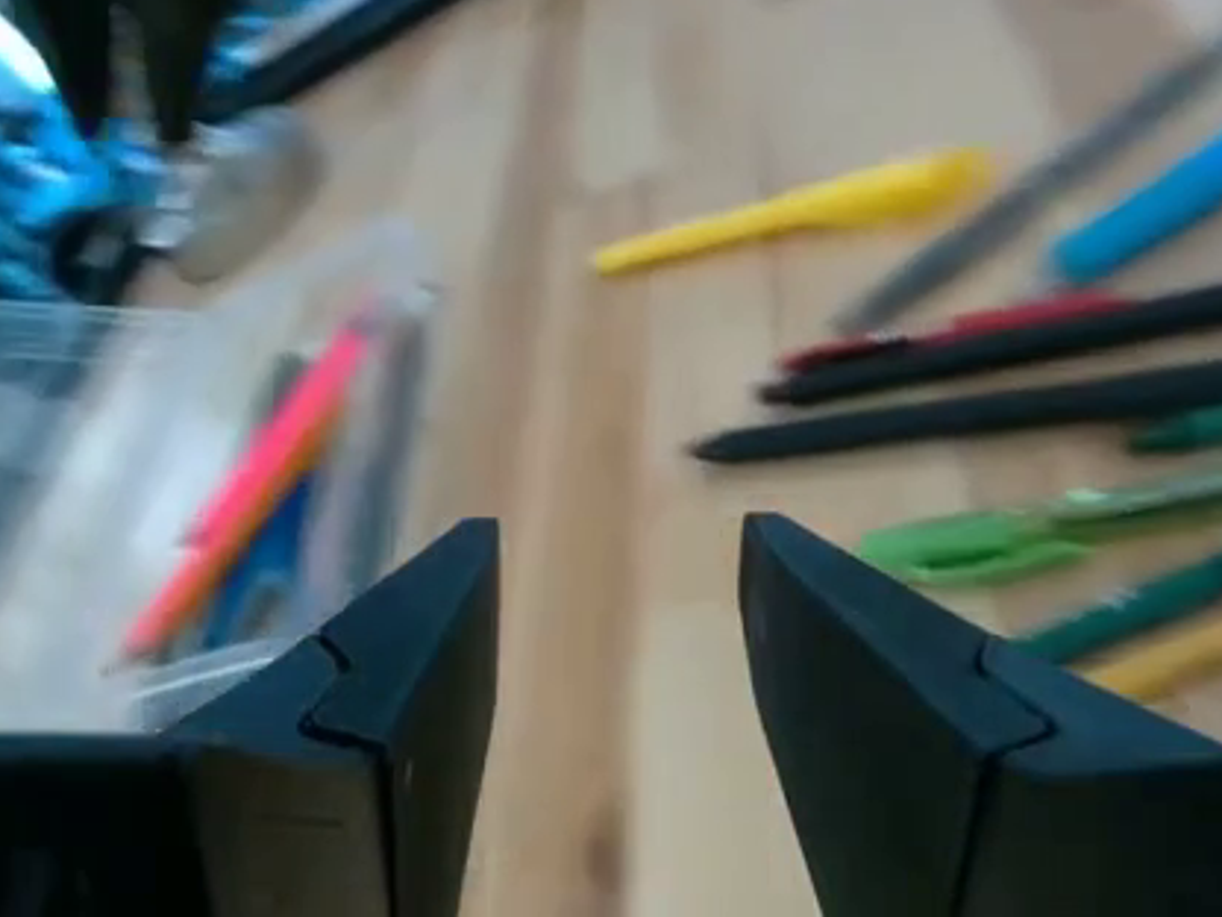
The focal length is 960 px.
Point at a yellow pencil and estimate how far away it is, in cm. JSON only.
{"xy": [906, 186], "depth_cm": 29.3}
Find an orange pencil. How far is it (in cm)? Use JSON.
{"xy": [292, 436], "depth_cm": 38.7}
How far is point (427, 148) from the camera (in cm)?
53.3
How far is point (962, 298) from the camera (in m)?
0.265
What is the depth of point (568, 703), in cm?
25.2
